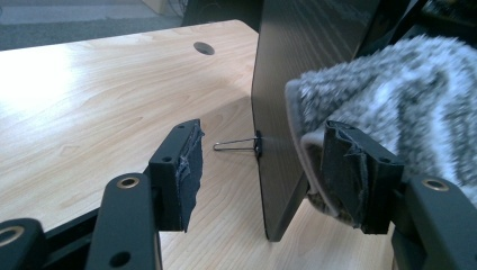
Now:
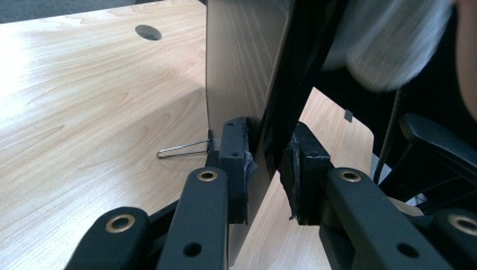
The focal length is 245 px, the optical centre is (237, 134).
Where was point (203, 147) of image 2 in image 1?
[250, 144]
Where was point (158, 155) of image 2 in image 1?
[213, 147]
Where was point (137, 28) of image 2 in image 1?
[195, 44]
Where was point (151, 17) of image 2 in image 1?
[206, 36]
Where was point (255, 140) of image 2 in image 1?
moved
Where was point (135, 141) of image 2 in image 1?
hidden
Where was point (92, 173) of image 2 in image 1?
hidden
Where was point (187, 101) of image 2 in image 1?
[236, 106]
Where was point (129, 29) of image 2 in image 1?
[189, 45]
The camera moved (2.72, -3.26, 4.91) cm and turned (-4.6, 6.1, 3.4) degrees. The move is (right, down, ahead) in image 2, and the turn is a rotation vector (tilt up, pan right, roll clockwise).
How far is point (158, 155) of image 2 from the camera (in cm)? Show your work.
Same point in image 1: (213, 147)
Lens distortion: small
Without the rotation = (213, 147) rotated by (4.6, -6.1, -3.4) degrees = (187, 130)
Shift in x = 187 - 158 = 29 px
Pixels from centre = 187 - 237 = -50 px
Depth = (focal length * move right - pixels from centre * move ahead) / shift = (245 * 2.72 - (-50) * 4.91) / 29 = (666.4 - (-245.5)) / 29 = 911.9 / 29 = 31.4 cm
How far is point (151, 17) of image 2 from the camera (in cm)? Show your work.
Same point in image 1: (206, 36)
Lens distortion: small
Without the rotation = (206, 36) rotated by (4.6, -6.1, -3.4) degrees = (171, 13)
Shift in x = 171 - 151 = 20 px
Pixels from centre = 171 - 237 = -66 px
Depth = (focal length * move right - pixels from centre * move ahead) / shift = (245 * 2.72 - (-66) * 4.91) / 20 = (666.4 - (-324.06)) / 20 = 990.46 / 20 = 49.5 cm
